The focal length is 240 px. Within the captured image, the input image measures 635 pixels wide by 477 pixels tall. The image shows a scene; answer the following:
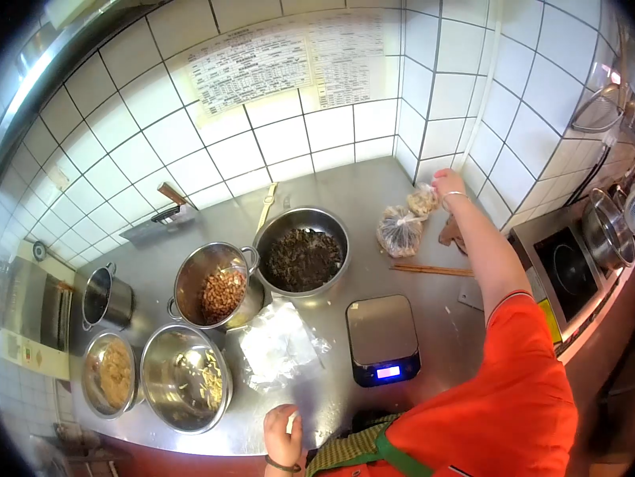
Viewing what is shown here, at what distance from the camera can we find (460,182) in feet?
1.424

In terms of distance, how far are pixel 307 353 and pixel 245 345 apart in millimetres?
154

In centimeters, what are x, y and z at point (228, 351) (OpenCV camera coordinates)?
(-22.6, 28.1, 53.5)

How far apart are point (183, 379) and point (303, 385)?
13.57 inches

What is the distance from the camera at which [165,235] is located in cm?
83.3

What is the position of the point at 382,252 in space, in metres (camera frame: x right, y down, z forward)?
(0.173, 0.038, 0.636)

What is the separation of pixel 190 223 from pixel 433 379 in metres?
0.935

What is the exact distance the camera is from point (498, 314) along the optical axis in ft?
0.776

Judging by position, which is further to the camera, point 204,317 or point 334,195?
point 334,195

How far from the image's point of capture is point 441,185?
457 mm

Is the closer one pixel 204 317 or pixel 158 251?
pixel 204 317

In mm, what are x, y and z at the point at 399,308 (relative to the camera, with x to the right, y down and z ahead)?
(191, 162, 530)

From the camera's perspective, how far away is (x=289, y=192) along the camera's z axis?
847 millimetres

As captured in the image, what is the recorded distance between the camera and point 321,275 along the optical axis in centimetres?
61.5

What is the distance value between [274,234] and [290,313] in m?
0.236

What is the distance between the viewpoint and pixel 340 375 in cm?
48.7

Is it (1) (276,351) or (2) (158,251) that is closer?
(1) (276,351)

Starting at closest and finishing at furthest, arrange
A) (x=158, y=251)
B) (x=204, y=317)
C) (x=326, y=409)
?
1. (x=326, y=409)
2. (x=204, y=317)
3. (x=158, y=251)

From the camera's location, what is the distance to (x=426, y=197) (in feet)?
1.935

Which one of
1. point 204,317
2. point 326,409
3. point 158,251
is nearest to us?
point 326,409

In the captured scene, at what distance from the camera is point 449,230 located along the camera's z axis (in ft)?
2.009

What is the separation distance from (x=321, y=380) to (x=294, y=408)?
0.476 ft

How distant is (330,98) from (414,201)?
1.217ft
